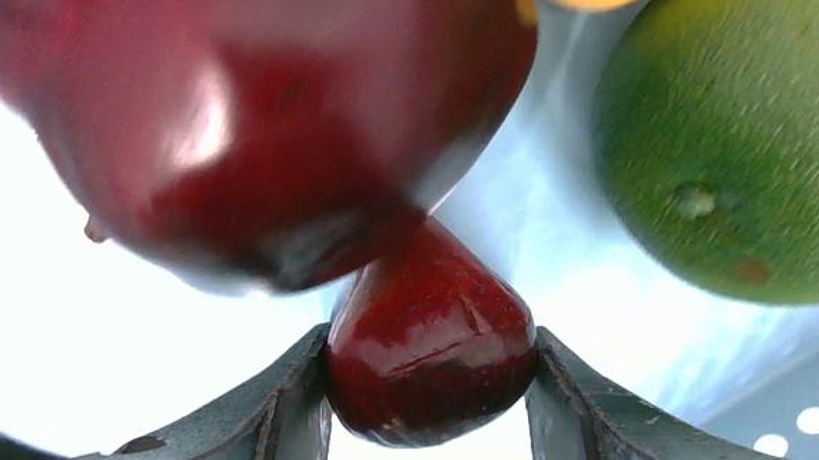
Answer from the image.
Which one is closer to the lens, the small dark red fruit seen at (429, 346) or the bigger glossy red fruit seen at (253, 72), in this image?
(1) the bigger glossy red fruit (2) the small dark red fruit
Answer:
1
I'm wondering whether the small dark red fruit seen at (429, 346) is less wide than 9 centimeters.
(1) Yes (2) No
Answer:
1
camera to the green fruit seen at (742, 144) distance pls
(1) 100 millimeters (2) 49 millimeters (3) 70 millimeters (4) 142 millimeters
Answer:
1
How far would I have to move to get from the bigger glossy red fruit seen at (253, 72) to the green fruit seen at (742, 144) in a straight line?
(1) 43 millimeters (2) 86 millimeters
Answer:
2
